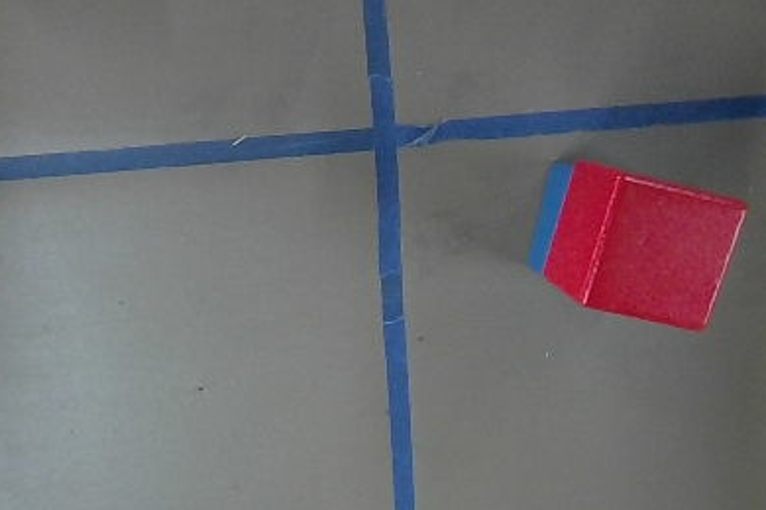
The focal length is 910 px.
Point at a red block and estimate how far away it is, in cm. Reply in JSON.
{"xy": [639, 244], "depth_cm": 32.5}
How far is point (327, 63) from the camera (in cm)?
39.3
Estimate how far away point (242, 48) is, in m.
0.39
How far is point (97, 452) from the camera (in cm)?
43.6
